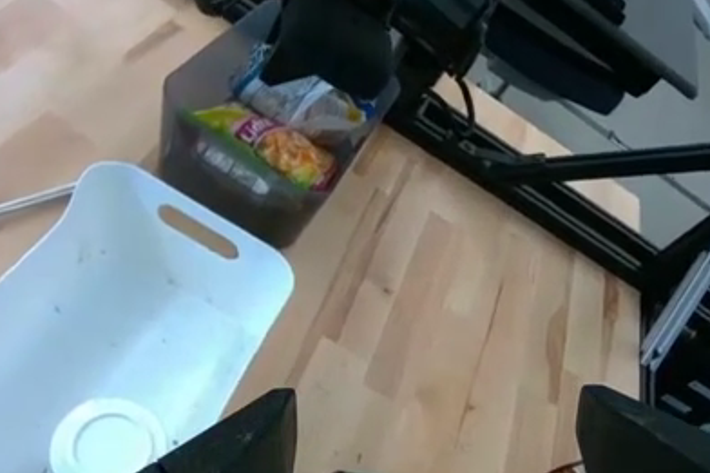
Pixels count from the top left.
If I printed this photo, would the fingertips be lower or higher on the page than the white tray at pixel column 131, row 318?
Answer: lower
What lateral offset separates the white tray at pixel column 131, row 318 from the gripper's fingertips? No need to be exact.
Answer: left: 18 centimeters
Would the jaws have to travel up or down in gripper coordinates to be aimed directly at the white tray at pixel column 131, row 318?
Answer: down
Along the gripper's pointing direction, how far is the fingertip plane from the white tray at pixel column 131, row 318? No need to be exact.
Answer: 26 centimeters
